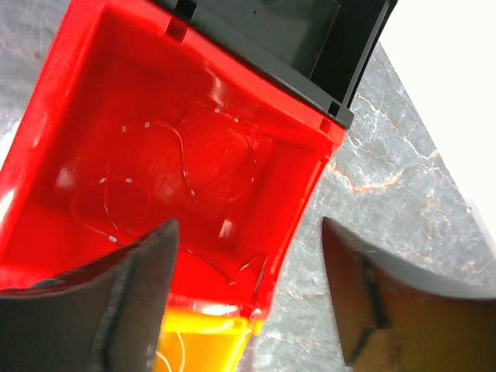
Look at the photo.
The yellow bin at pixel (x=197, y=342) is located 148 mm from the end effector's fingertips.
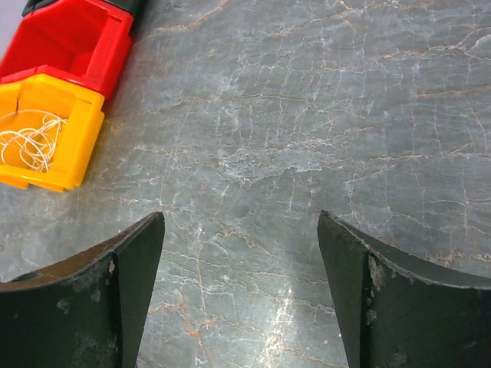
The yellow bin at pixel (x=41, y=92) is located 345 mm from the end effector's fingertips.
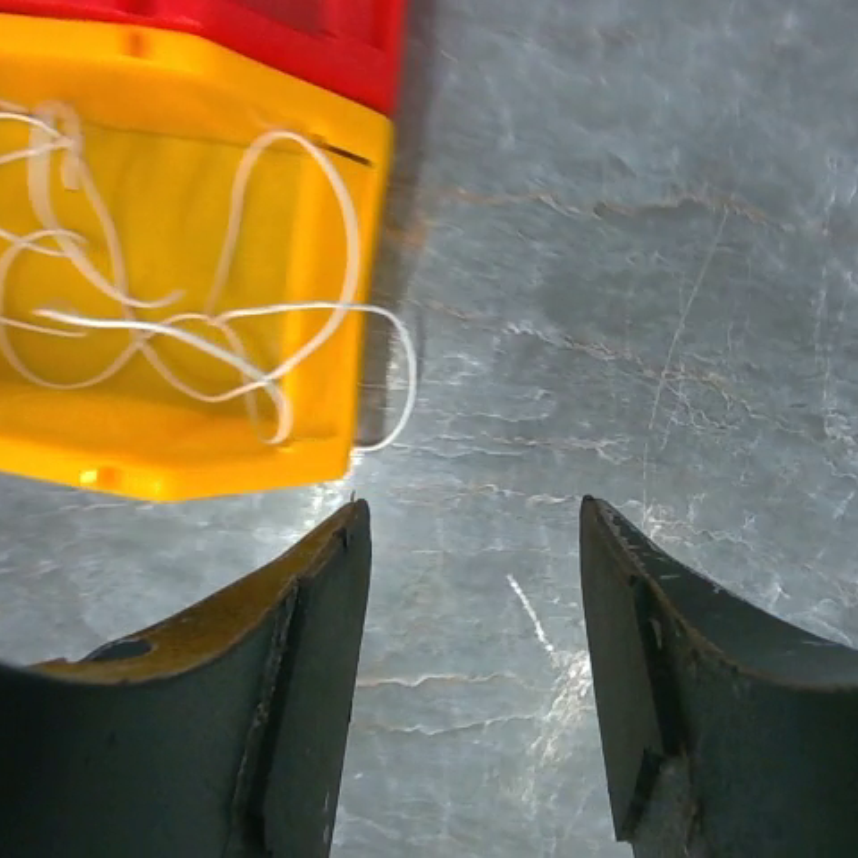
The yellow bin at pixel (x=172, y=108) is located 162 mm from the end effector's fingertips.
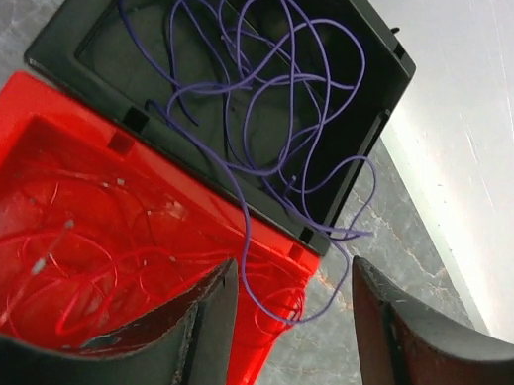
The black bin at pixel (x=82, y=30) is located 106 mm from the end effector's fingertips.
